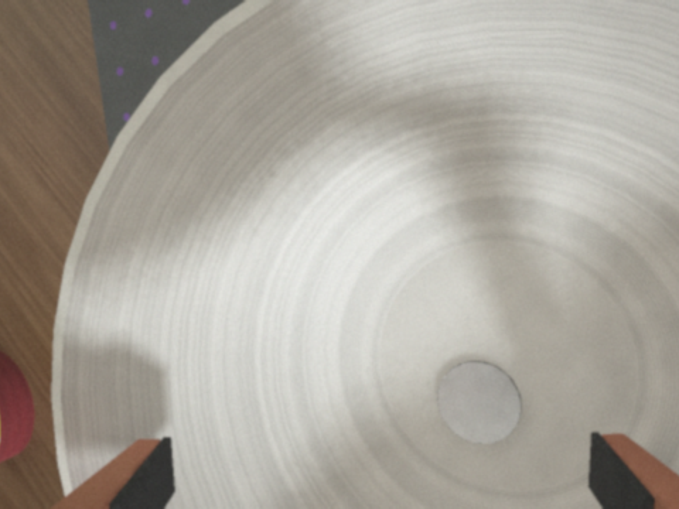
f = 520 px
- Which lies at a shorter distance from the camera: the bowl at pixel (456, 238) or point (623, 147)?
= point (623, 147)
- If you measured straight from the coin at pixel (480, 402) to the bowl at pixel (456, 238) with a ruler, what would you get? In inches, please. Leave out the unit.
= 1.9
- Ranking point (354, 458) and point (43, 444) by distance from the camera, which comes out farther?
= point (43, 444)
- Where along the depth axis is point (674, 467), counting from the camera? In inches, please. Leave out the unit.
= 5.2
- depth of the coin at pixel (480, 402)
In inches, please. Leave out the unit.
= 6.0
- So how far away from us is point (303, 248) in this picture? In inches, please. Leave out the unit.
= 6.2
